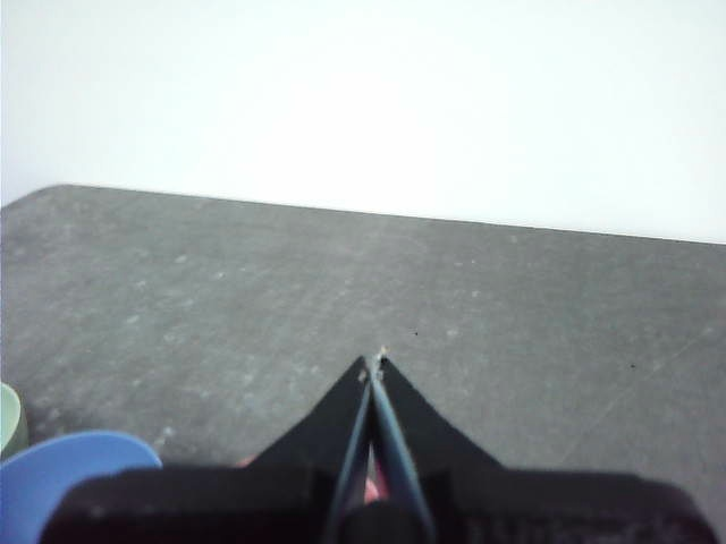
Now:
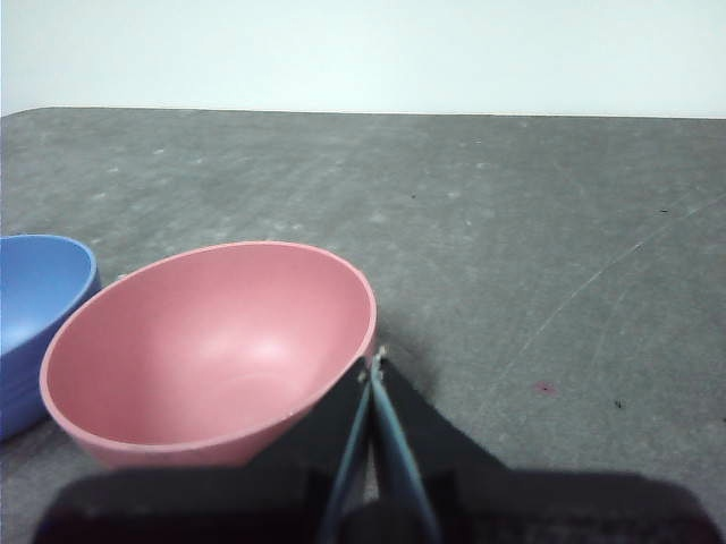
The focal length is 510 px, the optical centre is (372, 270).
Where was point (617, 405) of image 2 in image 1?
out of view
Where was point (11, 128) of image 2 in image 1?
[34, 215]
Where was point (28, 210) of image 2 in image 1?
[68, 336]
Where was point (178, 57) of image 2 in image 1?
[195, 152]
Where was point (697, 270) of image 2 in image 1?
[660, 445]
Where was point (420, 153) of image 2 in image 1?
[422, 274]
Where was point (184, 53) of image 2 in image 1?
[201, 149]
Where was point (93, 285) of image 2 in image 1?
hidden
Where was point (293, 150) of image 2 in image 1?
[305, 262]
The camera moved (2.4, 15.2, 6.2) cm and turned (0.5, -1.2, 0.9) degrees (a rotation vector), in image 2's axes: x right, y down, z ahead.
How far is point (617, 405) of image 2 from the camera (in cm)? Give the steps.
Same point in image 1: out of view, so can't triangulate
Depth by eye ~ 27.9 cm
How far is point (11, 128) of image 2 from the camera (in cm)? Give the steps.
Same point in image 1: (34, 215)
Lens distortion: small
Without the rotation = (34, 215) rotated by (-0.5, 1.2, -0.9) degrees = (49, 225)
Shift in y = 225 - 128 = 97 px
Pixels from centre = 225 - 270 = -45 px
Depth = (focal length * move down - pixels from centre * move ahead) / shift = (510 * 15.2 - (-45) * 6.2) / 97 = (7752 - (-279)) / 97 = 8031 / 97 = 82.8 cm
